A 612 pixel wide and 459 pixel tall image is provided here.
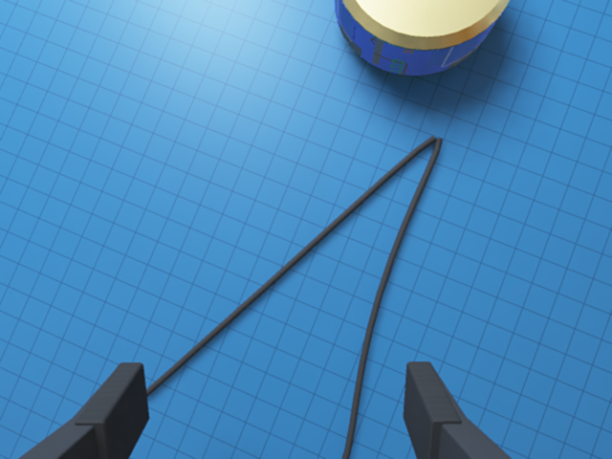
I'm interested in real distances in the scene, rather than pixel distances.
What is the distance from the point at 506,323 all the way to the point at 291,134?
0.147 m

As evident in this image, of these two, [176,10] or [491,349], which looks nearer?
[491,349]

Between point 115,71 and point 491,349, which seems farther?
point 115,71

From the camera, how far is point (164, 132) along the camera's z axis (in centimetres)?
22.7

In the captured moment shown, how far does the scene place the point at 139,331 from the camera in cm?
21.8

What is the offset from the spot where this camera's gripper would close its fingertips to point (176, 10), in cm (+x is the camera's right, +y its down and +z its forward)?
(-6.2, -17.9, 8.7)

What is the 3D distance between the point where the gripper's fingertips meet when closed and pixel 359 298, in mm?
80

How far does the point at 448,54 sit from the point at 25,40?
23.2 cm

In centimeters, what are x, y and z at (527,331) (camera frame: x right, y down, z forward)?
(11.0, 5.1, 20.7)

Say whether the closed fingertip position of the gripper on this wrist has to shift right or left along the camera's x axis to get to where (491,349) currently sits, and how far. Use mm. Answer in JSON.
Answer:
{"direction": "right", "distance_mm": 103}

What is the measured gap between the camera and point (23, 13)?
23.9cm

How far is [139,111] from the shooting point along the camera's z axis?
0.229m

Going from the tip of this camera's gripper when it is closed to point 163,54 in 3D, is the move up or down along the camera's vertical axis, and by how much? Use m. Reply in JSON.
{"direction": "up", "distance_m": 0.154}

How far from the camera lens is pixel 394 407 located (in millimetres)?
207

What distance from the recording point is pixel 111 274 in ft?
0.728

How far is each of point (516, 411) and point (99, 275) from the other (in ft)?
0.734

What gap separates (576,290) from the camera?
0.680 ft

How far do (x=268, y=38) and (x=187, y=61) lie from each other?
4.6 centimetres

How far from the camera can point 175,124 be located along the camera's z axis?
227mm

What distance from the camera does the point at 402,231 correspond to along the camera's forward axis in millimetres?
212

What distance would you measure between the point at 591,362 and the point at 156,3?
0.975 feet

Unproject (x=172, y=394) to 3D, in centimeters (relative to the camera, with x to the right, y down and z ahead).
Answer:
(-6.9, 8.5, 21.4)

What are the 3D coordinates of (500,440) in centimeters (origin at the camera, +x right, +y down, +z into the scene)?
(9.5, 10.3, 20.3)

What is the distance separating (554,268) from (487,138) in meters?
0.074
